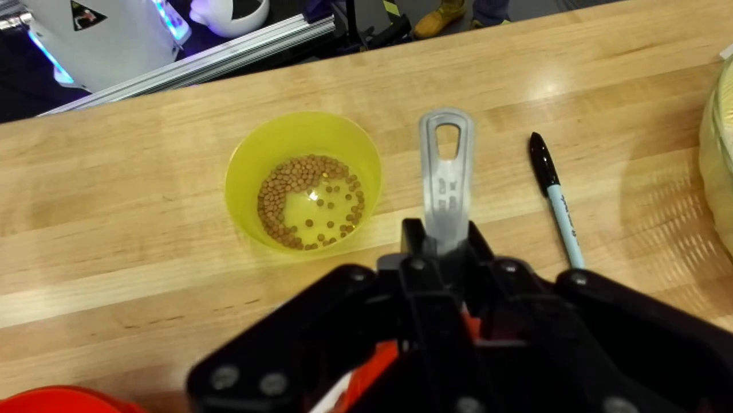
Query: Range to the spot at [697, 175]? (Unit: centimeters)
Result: 34.2cm
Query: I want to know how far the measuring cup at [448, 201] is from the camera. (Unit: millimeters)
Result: 148mm
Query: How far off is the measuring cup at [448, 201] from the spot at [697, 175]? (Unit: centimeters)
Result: 31.0cm
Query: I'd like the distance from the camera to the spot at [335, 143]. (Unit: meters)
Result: 0.345m
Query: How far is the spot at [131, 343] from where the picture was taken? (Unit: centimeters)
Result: 31.4cm
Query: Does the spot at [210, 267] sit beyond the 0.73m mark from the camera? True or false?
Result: False
